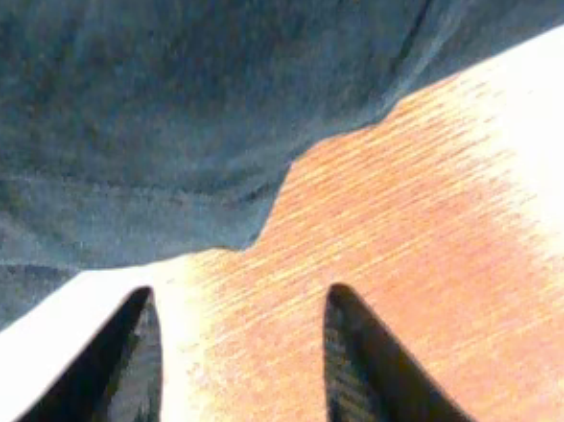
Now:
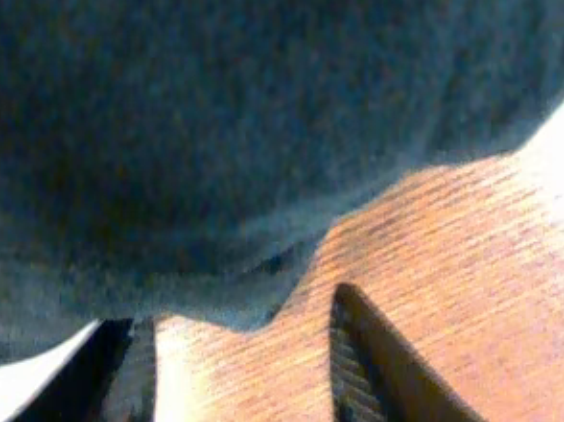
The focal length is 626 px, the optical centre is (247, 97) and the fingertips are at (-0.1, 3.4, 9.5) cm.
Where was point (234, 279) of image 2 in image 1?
[227, 204]
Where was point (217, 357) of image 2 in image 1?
[219, 276]
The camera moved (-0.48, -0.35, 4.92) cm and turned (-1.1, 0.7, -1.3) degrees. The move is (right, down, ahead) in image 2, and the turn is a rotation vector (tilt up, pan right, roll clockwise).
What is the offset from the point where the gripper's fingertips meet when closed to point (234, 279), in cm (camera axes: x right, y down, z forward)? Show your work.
Match in image 1: (227, 204)
Lens distortion: small
Corrected for the turn = (227, 204) rotated by (1.1, -0.7, 1.3) degrees = (217, 191)
Parallax in y = 191 - 279 = -88 px
Pixels from centre = 191 - 97 = 94 px
Depth = (focal length * move down - pixels from centre * move ahead) / parallax = (626 * (-0.35) - 94 * 4.92) / (-88) = (-219.1 - 462.48) / (-88) = -681.58 / (-88) = 7.7 cm
Right of the camera = (x - centre x) * depth / focal length = (234 - 247) * 7.7 / 626 = -0.2 cm
Down from the camera = (y - centre y) * depth / focal length = (279 - 97) * 7.7 / 626 = 2.2 cm
Offset = (right, down, depth) - fingertips = (-0.2, 2.2, 7.7) - (-0.1, 3.4, 9.5) = (-0.1, -1.2, -1.8) cm
Between the fingers? maybe
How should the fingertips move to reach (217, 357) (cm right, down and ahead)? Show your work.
Match in image 1: (219, 276)
Lens distortion: small
Corrected for the turn = (219, 276) rotated by (1.1, -0.7, 1.3) degrees = (208, 262)
Parallax in y = 262 - 357 = -95 px
Pixels from centre = 262 - 97 = 165 px
Depth = (focal length * move down - pixels from centre * move ahead) / parallax = (626 * (-0.35) - 165 * 4.92) / (-95) = (-219.1 - 811.8) / (-95) = -1030.9 / (-95) = 10.9 cm
Right of the camera = (x - centre x) * depth / focal length = (217 - 247) * 10.9 / 626 = -0.5 cm
Down from the camera = (y - centre y) * depth / focal length = (357 - 97) * 10.9 / 626 = 4.5 cm
Offset = (right, down, depth) - fingertips = (-0.5, 4.5, 10.9) - (-0.1, 3.4, 9.5) = (-0.4, 1.1, 1.4) cm
Between the fingers? maybe
